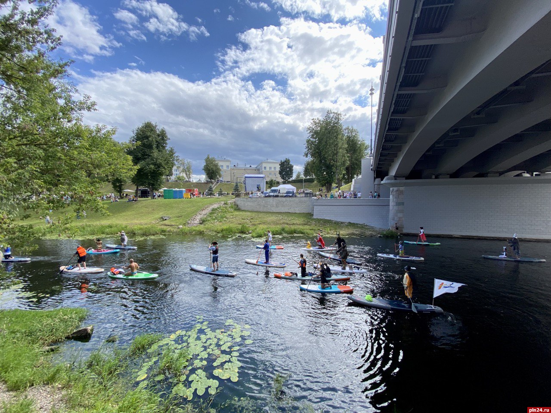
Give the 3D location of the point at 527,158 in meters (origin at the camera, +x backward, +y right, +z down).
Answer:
(-22.50, 21.29, -4.02)

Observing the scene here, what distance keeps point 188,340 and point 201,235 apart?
81.0ft

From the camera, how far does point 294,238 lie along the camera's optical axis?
32.3 metres

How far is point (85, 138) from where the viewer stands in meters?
10.8

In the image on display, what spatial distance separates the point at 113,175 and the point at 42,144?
6085 mm

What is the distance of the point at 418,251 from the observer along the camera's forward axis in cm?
2525

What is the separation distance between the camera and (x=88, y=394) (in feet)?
20.4

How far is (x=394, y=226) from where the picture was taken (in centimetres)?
3550

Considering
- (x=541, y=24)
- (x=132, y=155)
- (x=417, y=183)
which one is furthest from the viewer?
(x=132, y=155)

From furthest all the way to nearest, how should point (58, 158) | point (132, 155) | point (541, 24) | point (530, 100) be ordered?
point (132, 155) > point (530, 100) > point (58, 158) > point (541, 24)

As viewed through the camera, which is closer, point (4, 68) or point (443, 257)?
point (4, 68)

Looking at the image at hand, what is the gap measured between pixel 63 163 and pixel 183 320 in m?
7.52

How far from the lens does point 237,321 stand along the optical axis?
11.0 metres

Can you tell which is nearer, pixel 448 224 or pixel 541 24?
pixel 541 24

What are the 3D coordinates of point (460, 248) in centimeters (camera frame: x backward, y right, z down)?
(-2614, 1819, 416)

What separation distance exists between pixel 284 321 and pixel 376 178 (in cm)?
4490

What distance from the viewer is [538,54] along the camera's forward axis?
7418mm

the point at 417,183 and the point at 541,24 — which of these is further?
the point at 417,183

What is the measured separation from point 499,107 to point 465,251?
1592 centimetres

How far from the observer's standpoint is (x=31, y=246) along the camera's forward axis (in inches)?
361

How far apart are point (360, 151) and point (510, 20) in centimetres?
6145

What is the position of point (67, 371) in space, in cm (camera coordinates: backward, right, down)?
(-708, -553, 440)

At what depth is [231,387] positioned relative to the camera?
7.33 meters
